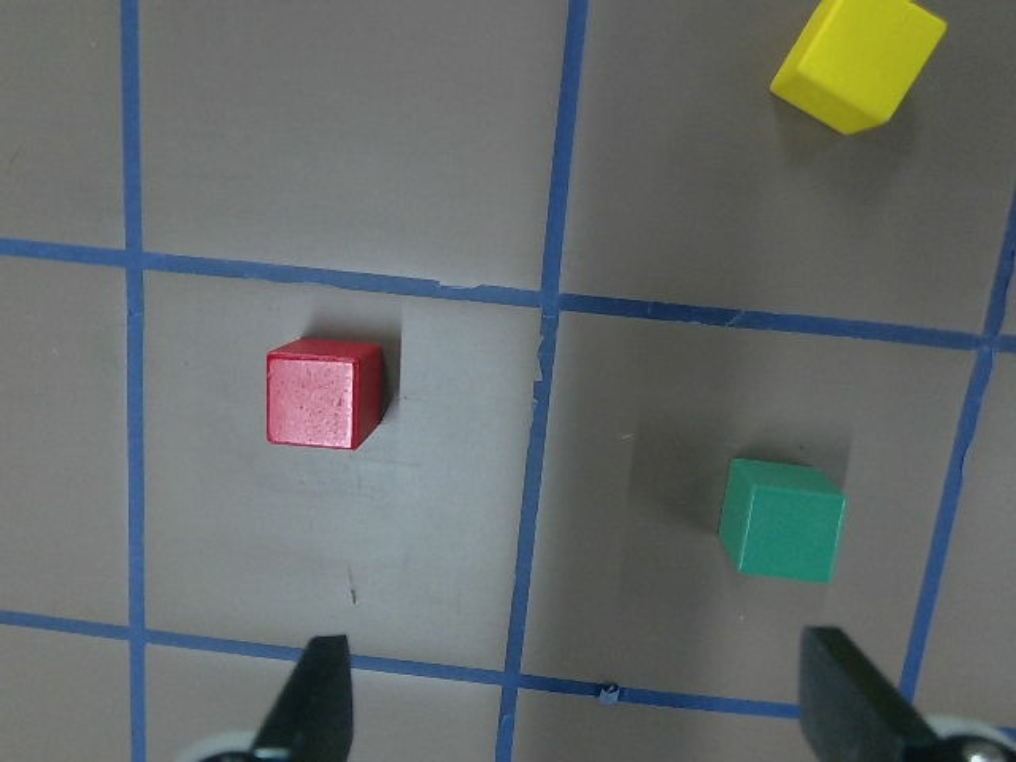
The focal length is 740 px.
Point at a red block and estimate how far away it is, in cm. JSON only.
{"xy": [326, 381], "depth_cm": 37.1}
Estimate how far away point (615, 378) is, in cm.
41.8
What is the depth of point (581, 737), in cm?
46.5
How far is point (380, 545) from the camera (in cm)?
44.8
